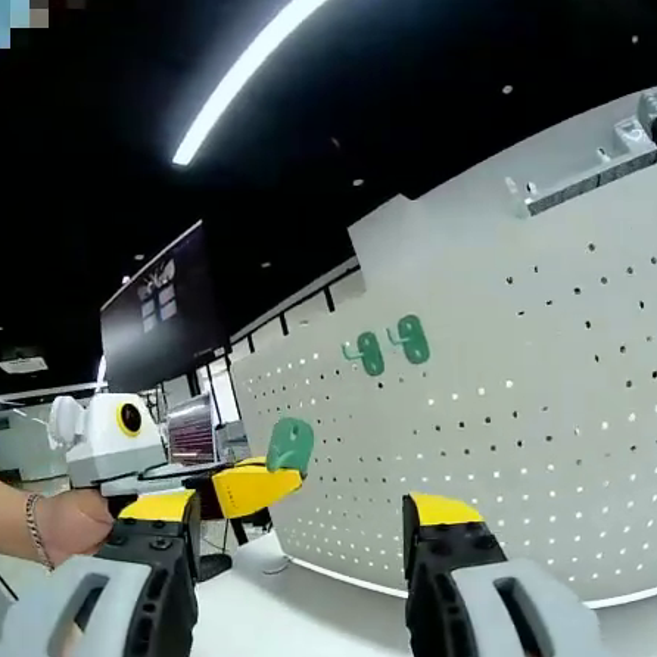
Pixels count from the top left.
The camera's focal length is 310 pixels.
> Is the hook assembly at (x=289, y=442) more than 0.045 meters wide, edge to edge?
No
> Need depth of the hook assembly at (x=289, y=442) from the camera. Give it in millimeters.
Estimated at 174 millimeters.
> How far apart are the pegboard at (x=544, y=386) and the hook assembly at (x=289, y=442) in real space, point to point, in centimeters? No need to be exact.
Somewhere around 20 centimeters.
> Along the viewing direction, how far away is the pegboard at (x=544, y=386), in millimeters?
I'd say 184 millimeters.
